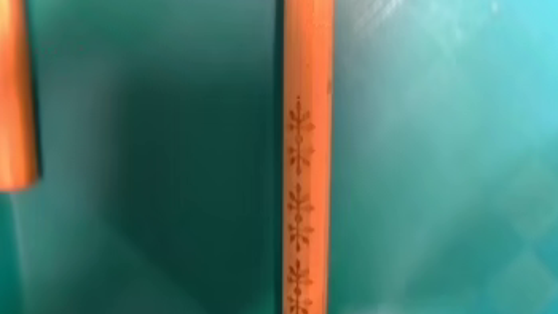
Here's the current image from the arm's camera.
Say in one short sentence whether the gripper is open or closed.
It can't be determined, because the gripper's jaws aren't clearly visible.
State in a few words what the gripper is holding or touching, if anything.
Can't tell; no gripper clearly visible
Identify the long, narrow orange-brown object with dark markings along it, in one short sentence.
It looks like a wooden stick, possibly a chopstick.
Tell me the distance from the viewpoint to the patterned chopstick @ [303, 134]. Report lengths in centimetres.
Roughly 8.5 centimetres from the viewpoint.
